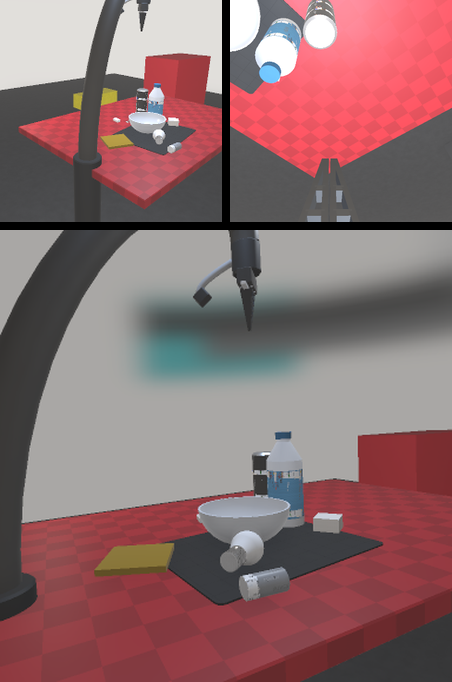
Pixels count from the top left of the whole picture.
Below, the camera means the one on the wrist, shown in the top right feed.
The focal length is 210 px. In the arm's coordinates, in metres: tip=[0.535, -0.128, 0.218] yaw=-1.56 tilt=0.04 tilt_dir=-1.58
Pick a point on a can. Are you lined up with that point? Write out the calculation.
Can: at (320, 25)
Where the gripper would land: (325, 19)
Error right in the picture: about -0.007 m
Error up in the picture: about -0.008 m
Picture right, in the arm's axes = (cos(yaw), sin(yaw)) = (cos(-1.56), sin(-1.56)) = (0.011, -1.000)
Picture up, in the arm's axes = (-sin(yaw), cos(yaw)) = (1.000, 0.011)
Move = error right * picture right + error up * picture up = -0.007 * (0.011, -1.000) + (-0.008) * (1.000, 0.011) = (-0.008, 0.007) m
Target = tip + move = (0.535, -0.128) + (-0.008, 0.007) = (0.527, -0.121) m
Length of the move = sqrt((-0.008)^2 + 0.007^2) = 0.011 m
Lined up (within 0.02 m)? 0.011 < 0.02, so yes
